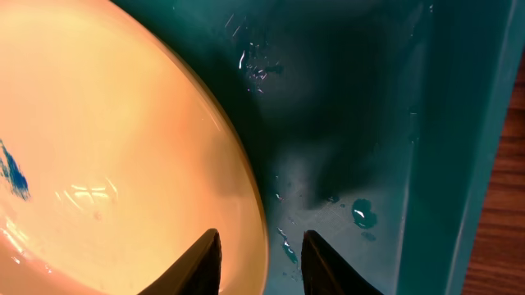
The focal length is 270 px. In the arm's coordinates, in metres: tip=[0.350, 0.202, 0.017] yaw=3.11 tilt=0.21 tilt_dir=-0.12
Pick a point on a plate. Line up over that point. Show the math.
Plate: pixel (123, 147)
Spot straight below the gripper: (270, 209)
Offset right in the image ≈ -0.065 m
Offset up in the image ≈ 0.023 m
Image right, in the arm's axes = (cos(yaw), sin(yaw)) = (cos(3.11), sin(3.11)) = (-1.000, 0.032)
Image up, in the arm's axes = (-sin(yaw), cos(yaw)) = (-0.032, -1.000)
Move = offset right × image right + offset up × image up = -0.065 × (-1.000, 0.032) + 0.023 × (-0.032, -1.000) = (0.064, -0.025) m
Goal = tip + move = (0.350, 0.202) + (0.064, -0.025) = (0.414, 0.177) m
Length of the move = √(0.064² + (-0.025)²) = 0.069 m
Lined up before moving (within 0.02 m)? 0.069 ≥ 0.02, so no
